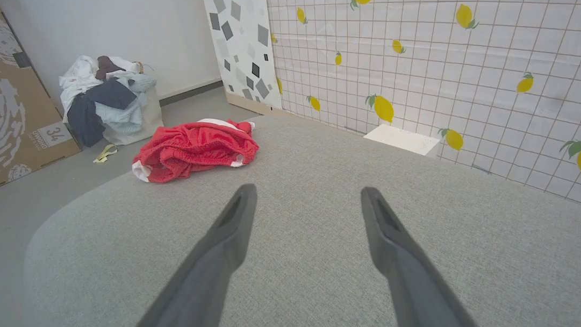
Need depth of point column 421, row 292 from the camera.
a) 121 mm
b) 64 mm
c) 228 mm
b)
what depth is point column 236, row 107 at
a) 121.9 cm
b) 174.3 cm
b)
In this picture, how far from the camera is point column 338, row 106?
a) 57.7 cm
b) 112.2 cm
b)
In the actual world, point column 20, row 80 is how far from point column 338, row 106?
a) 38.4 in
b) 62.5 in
b)
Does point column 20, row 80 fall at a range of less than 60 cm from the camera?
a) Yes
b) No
b)
